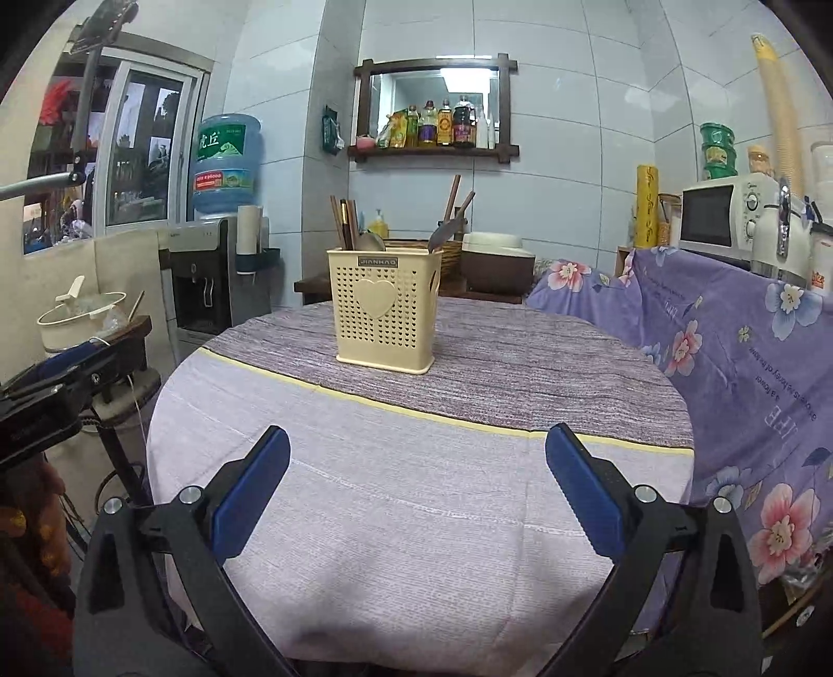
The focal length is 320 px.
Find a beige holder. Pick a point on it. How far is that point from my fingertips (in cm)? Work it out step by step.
Where the fingertips would meet: at (420, 424), depth: about 12.9 cm
Beige holder: at (383, 292), depth: about 39.0 cm
Forward = object depth - fingertip depth = 39.0 - 12.9 = 26.1 cm
Right of the fingertips: about -4.4 cm
Down from the fingertips: about -9.0 cm
Total distance = sqrt(forward^2 + right^2 + down^2) = sqrt(26.1^2 + (-4.4)^2 + (-9.0)^2) = 28.0 cm
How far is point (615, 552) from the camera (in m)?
0.054
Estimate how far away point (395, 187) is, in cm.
136.8
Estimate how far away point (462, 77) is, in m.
1.131
